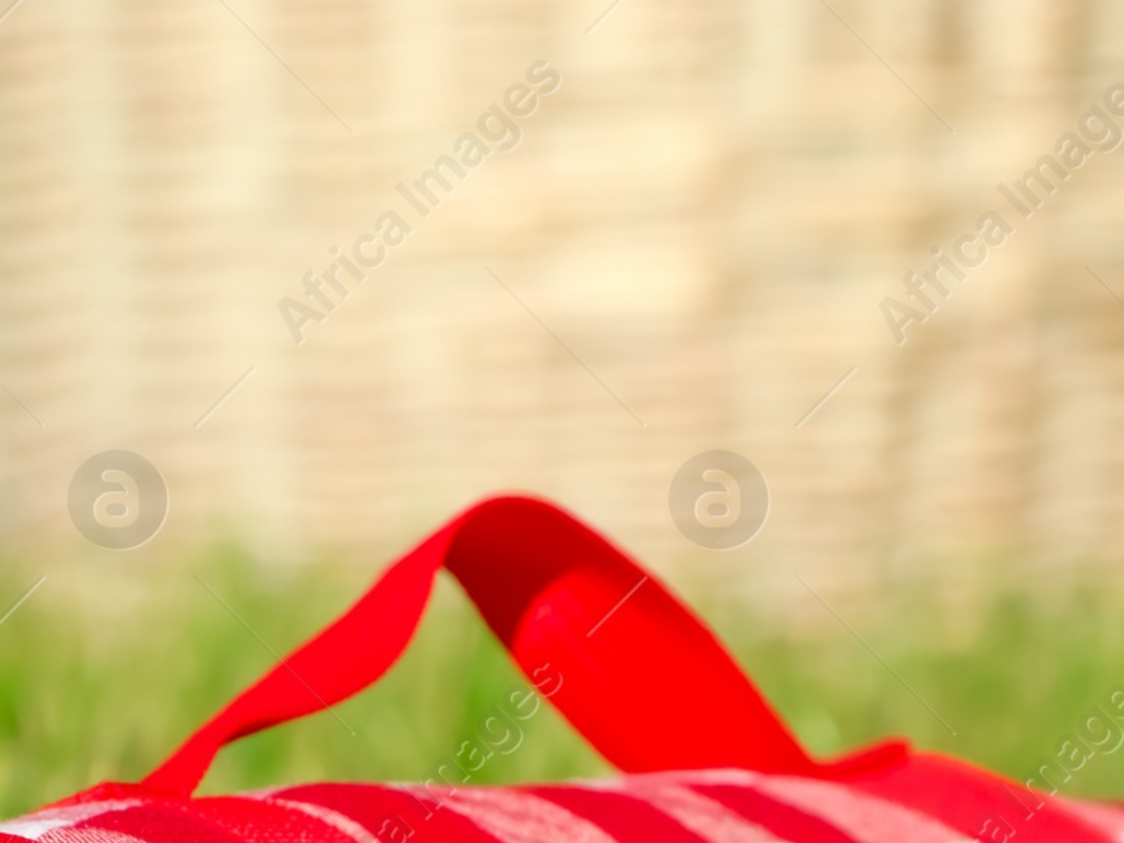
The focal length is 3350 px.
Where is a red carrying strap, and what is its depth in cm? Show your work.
Position in the image: (555, 640)
Endpoints: (194, 734), (900, 749)
Size in the image = sqrt((900 - 194)^2 + (749 - 734)^2) = 706 px
Physical size: about 15.2 cm
Depth = focal length * physical size / size in the image = 3350 * 15.2 / 706 = 72.1 cm
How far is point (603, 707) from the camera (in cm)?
73.1
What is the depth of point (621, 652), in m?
0.727
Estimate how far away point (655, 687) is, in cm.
73.2
